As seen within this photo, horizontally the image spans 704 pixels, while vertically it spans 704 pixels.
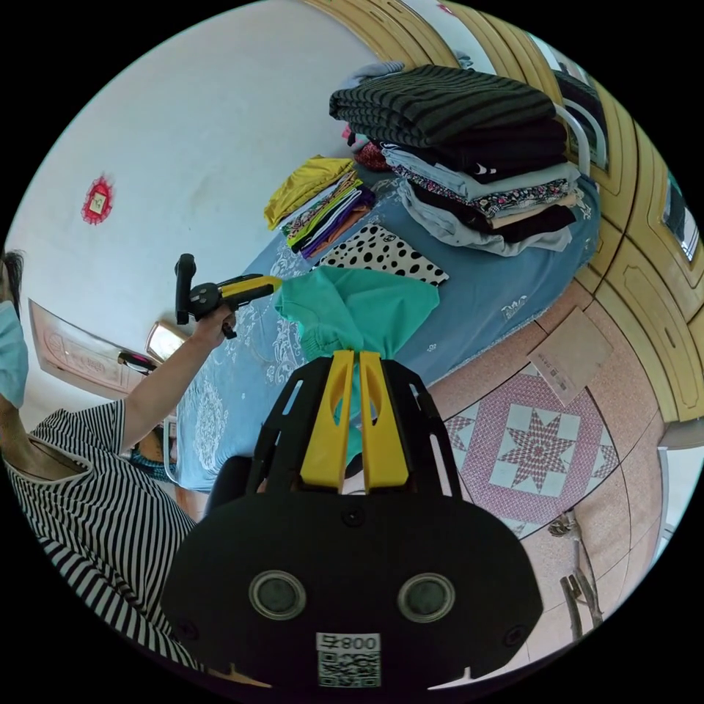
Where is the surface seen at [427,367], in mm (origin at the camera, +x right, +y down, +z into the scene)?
(223, 26, 615)

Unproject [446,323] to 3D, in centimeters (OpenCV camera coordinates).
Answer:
(23.5, -9.1, 49.8)

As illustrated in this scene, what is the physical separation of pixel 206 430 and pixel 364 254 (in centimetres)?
123.1

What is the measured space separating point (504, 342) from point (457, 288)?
690 millimetres

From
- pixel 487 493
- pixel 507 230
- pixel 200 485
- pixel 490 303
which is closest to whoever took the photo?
pixel 507 230

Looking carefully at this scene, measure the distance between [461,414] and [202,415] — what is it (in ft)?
4.964

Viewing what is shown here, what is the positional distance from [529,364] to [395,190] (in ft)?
3.378

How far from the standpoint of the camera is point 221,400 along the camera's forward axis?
953mm

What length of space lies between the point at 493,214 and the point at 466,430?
927 mm

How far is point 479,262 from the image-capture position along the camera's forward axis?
1.431ft

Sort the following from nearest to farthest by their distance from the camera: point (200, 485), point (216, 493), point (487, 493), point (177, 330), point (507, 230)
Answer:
point (507, 230)
point (216, 493)
point (487, 493)
point (200, 485)
point (177, 330)

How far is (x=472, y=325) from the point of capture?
0.520m

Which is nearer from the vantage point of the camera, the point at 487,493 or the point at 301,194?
the point at 301,194

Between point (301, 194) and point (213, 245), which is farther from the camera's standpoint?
point (213, 245)

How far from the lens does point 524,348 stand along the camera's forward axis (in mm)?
847

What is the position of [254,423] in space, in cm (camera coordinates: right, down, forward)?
(-39.2, 25.2, 72.4)

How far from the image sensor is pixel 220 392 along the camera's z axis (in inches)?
38.74

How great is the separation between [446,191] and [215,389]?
1.349 meters

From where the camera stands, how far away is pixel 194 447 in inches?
40.70

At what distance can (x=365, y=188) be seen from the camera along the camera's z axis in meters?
0.651

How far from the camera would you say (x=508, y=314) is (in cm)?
54.1

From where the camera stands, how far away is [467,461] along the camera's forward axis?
33.66 inches
